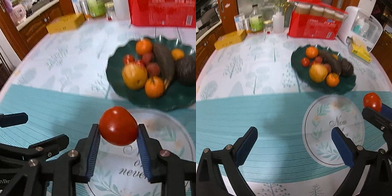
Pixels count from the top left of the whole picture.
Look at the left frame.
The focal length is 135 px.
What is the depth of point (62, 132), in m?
0.26
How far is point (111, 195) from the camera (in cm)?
17.4
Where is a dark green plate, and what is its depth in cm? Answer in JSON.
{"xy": [183, 95], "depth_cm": 25.4}
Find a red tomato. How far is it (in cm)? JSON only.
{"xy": [118, 126], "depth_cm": 10.6}
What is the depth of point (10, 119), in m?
0.15
